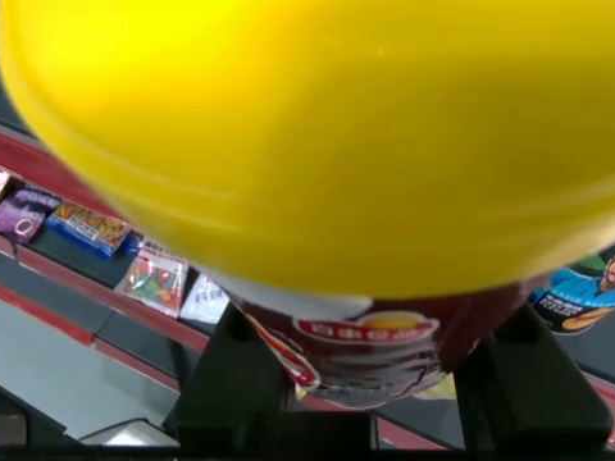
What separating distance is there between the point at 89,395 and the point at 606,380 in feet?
3.885

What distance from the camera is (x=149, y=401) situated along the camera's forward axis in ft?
3.637

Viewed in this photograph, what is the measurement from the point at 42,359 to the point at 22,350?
6.6 cm

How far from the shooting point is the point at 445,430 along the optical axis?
2.023 ft

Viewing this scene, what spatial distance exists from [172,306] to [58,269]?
241mm

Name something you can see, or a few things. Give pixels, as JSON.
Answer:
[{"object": "maroon chip can", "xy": [365, 346]}]

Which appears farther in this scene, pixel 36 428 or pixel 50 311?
pixel 50 311

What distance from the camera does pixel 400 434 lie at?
2.085 ft

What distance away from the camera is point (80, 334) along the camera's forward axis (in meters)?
1.161

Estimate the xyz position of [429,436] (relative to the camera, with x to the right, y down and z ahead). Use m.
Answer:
(0.180, 0.304, 0.616)

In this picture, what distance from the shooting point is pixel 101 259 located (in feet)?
2.569

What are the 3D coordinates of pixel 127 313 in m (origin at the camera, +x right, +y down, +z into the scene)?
(-0.319, 0.147, 0.769)

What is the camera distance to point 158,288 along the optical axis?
0.742 meters

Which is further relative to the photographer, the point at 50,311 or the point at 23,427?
the point at 50,311

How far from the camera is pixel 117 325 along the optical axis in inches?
44.68

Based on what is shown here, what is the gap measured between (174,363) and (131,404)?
16.5cm

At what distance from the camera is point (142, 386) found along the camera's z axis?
112.3cm
